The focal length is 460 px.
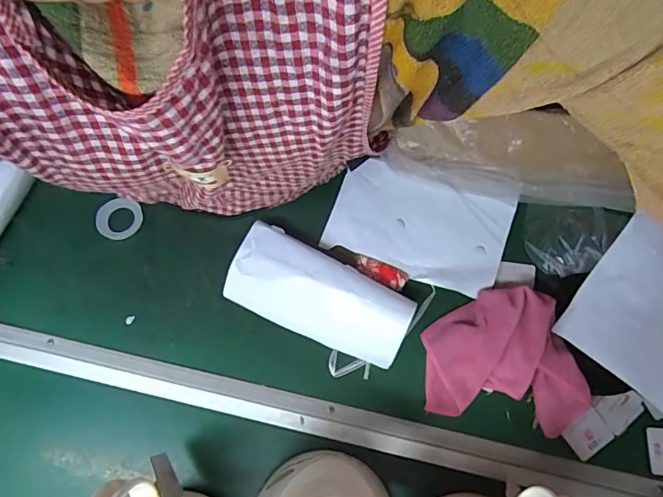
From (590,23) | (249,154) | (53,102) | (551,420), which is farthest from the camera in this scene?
(551,420)

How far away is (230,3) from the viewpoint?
23.0 cm

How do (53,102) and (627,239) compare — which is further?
(627,239)

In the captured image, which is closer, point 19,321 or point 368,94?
point 368,94

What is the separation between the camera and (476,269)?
58.8cm

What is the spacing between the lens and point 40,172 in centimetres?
30.9

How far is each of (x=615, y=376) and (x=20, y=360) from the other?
0.712 m

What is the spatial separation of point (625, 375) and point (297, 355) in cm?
38.5

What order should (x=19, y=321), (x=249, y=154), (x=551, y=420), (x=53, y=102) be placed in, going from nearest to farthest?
(x=53, y=102)
(x=249, y=154)
(x=551, y=420)
(x=19, y=321)

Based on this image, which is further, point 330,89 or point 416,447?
point 416,447

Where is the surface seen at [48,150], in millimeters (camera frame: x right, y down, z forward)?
(-182, -63, 294)

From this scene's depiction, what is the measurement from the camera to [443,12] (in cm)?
20.6

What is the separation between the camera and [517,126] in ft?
1.780

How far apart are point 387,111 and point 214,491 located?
473 mm

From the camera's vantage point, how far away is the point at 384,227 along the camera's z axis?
24.25 inches

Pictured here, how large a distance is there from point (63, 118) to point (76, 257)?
0.406 m

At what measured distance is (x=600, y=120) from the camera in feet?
0.722

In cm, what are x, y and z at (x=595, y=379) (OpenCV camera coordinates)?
(31.1, 15.4, 53.9)

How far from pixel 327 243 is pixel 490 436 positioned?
1.011ft

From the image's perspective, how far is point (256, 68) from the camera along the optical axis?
0.876 feet

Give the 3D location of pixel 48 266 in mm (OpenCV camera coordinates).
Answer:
(-380, 25, 616)

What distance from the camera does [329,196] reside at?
2.070 ft

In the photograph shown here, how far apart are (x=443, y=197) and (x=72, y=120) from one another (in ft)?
1.496
